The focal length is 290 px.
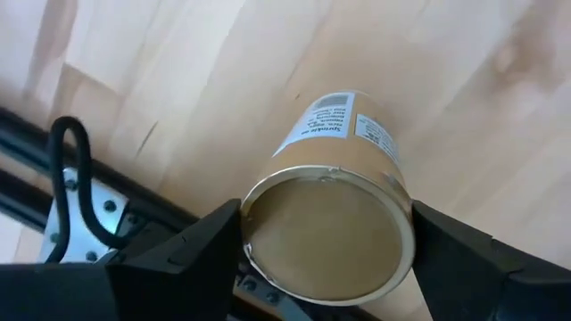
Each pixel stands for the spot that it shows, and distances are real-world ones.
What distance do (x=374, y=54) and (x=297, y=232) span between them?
13.2 centimetres

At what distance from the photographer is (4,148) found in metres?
0.20

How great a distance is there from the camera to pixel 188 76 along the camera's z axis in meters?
0.19

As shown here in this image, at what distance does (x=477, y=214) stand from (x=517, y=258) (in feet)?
0.56

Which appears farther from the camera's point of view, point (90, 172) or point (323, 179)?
point (90, 172)

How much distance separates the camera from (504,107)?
0.594 feet

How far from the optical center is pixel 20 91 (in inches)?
8.27

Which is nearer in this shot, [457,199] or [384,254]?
[384,254]

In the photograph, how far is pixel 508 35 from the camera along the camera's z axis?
167 mm

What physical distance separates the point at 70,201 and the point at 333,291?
0.20 m

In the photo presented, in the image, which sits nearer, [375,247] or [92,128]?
[375,247]

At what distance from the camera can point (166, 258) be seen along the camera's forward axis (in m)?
0.06

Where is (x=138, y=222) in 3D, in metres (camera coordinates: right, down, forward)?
(-0.111, 0.043, 0.212)

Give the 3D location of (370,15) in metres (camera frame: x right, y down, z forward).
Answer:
(0.049, -0.088, 0.170)

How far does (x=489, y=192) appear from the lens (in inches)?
7.95

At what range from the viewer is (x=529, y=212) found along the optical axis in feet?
0.67

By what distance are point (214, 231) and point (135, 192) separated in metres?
0.17

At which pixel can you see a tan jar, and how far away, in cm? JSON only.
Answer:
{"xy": [330, 222], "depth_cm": 9.3}
